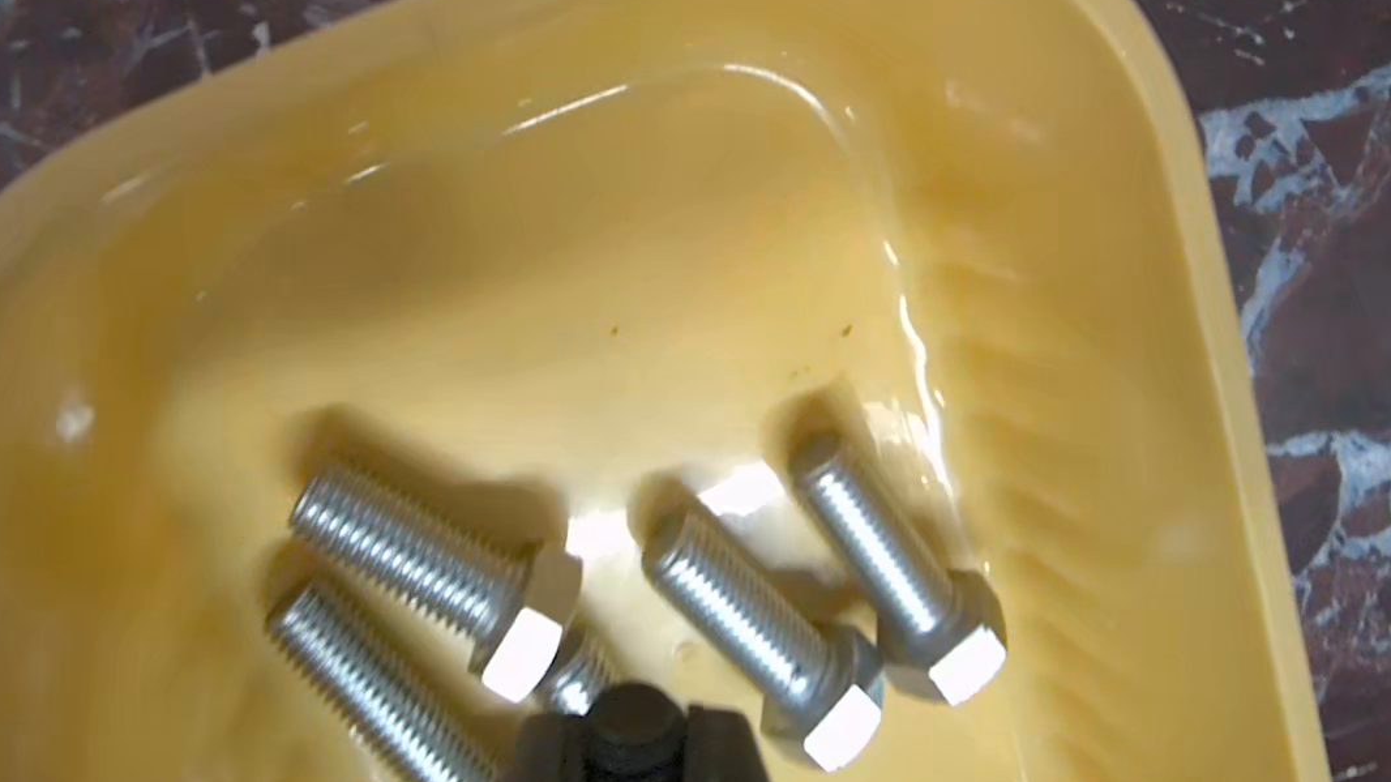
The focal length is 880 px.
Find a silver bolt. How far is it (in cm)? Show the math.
Pixel: (818, 675)
Edges: (644, 549), (875, 730)
Apparent size = sqrt((875 - 644)^2 + (730 - 549)^2) = 293 px
Real size: about 5.3 cm
Distance from the camera = focal length * real size / apparent size = 880 * 5.3 / 293 = 15.9 cm
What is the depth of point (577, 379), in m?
0.17
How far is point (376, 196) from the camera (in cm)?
15.3
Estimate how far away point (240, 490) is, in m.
0.15
